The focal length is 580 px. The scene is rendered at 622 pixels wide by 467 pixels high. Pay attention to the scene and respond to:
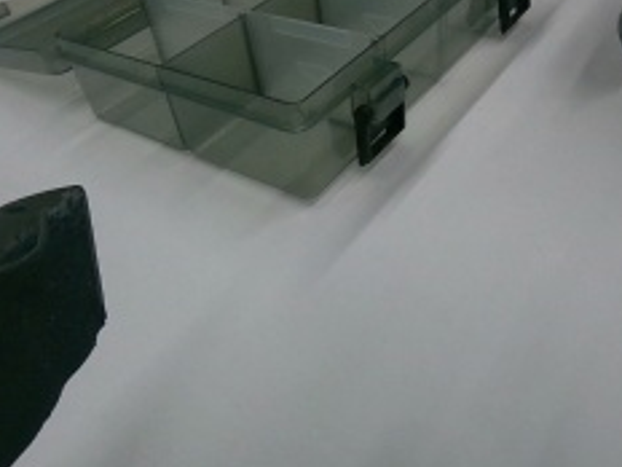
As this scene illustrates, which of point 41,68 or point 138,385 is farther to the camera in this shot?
point 41,68

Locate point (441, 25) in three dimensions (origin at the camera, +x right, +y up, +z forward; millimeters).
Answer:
(54, 86, 238)

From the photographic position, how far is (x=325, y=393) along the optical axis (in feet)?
0.51

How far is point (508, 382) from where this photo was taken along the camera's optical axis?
0.15m

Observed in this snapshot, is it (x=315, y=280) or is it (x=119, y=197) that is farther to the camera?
(x=119, y=197)

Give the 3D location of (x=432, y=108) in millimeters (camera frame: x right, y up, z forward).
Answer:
(52, 53, 247)

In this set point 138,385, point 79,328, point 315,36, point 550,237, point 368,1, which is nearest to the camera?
point 79,328

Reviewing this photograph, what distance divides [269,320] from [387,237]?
0.162 feet

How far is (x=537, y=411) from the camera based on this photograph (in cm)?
14.4

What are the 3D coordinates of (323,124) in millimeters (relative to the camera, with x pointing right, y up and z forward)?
(4, 36, 192)

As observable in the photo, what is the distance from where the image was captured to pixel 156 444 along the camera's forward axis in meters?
0.15

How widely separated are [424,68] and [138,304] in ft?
0.49

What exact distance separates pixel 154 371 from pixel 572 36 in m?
0.24

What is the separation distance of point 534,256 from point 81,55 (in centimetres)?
18.7

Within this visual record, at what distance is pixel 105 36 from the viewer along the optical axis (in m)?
0.26

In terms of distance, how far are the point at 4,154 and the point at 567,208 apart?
233 mm

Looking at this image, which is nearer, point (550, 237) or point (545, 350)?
point (545, 350)

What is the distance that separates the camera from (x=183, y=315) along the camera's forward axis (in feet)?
0.60

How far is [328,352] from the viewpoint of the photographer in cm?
16.5

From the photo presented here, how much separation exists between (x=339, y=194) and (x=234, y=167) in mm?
43

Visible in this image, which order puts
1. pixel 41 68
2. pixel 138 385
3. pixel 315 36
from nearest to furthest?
pixel 138 385, pixel 315 36, pixel 41 68

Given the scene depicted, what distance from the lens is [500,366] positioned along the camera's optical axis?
0.15 m

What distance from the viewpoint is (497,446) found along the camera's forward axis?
5.49 inches
